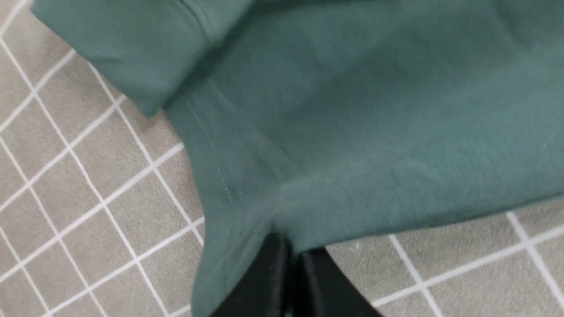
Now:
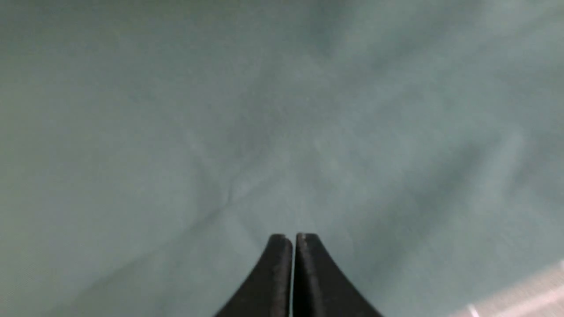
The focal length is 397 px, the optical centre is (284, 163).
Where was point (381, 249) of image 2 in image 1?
out of view
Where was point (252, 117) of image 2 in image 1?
out of view
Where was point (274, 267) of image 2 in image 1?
on the gripper
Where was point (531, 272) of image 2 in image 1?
out of view
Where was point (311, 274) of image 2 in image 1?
on the gripper
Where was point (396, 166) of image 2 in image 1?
out of view
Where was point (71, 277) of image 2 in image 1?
out of view
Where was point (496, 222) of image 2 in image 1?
out of view
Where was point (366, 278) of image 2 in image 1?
out of view
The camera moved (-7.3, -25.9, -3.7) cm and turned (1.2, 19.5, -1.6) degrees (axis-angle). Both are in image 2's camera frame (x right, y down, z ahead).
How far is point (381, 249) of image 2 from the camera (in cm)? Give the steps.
In image 1: out of view, so can't triangulate
Depth ≈ 17.6 cm
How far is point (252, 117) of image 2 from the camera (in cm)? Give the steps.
In image 1: out of view, so can't triangulate
Depth ≈ 16.6 cm
